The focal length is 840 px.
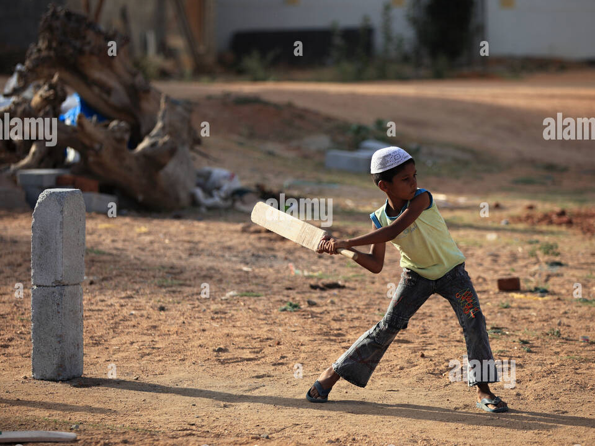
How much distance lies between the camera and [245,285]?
7.93 metres

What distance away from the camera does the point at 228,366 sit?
5.68 metres

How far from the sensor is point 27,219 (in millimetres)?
10126

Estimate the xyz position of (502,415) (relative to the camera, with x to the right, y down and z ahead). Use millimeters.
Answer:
(1165, 1094, 4719)

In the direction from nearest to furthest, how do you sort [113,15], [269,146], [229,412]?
[229,412] → [269,146] → [113,15]

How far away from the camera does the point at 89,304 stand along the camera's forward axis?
7.05 meters

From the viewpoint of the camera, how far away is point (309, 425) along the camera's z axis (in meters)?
4.52

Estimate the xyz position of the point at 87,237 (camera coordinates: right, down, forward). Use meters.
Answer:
(-2.35, 0.16, 9.36)

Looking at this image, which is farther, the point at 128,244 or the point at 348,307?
the point at 128,244

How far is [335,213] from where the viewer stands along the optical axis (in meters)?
11.8

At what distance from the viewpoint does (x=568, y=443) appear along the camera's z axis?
425 centimetres

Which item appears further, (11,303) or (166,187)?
(166,187)

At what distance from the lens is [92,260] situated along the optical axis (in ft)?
27.5

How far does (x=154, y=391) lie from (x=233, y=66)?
25756mm

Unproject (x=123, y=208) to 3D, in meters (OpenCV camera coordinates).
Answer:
(-2.35, -0.19, 11.29)

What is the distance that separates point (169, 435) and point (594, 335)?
3.60 m

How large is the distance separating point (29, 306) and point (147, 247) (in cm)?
231

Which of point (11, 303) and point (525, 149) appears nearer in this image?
point (11, 303)

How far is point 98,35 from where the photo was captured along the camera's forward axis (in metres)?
11.3

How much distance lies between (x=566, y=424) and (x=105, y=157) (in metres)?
7.55

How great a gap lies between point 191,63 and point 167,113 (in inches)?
708

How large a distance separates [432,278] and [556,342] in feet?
6.67

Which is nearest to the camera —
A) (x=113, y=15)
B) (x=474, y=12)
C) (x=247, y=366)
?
(x=247, y=366)
